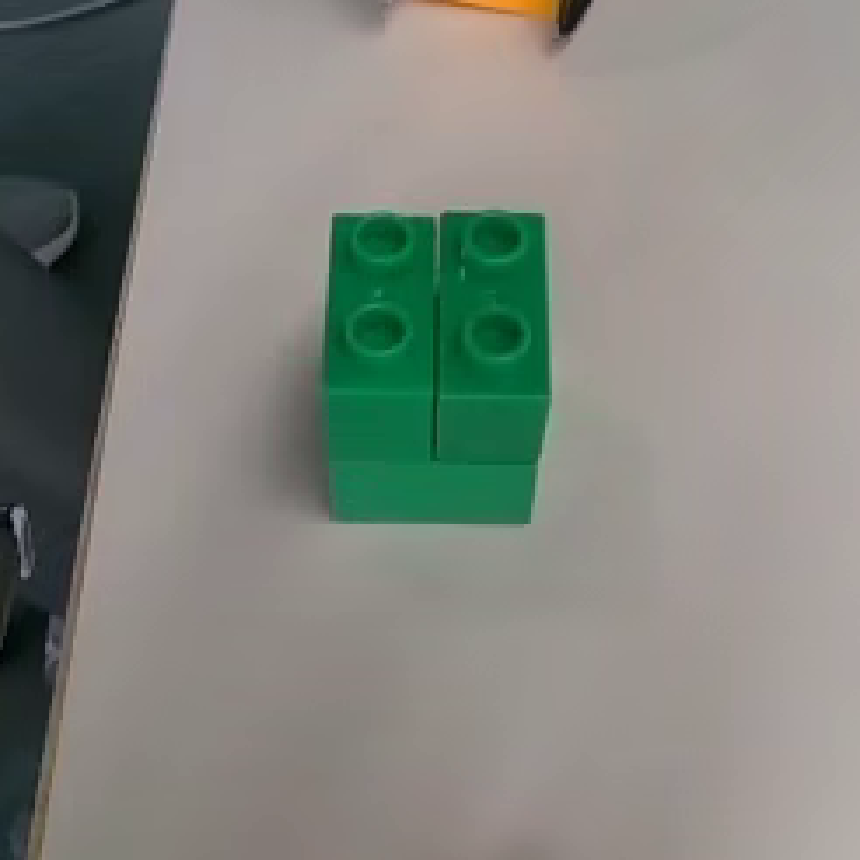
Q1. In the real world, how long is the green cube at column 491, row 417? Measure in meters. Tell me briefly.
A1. Roughly 0.037 meters.

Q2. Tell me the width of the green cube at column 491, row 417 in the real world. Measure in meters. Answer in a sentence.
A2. My estimate is 0.015 meters.

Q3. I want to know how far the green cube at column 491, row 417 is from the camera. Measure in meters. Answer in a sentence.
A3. The camera is 0.197 meters from the green cube at column 491, row 417.

